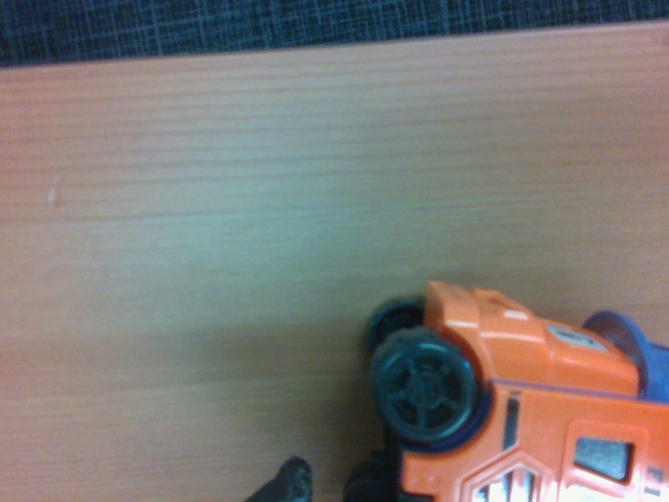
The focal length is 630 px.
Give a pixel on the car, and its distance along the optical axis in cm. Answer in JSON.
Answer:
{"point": [522, 407], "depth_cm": 12.3}
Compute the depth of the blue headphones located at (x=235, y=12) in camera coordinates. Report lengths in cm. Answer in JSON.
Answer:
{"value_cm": null}
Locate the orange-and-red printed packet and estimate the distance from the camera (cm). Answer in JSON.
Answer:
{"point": null, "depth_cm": null}
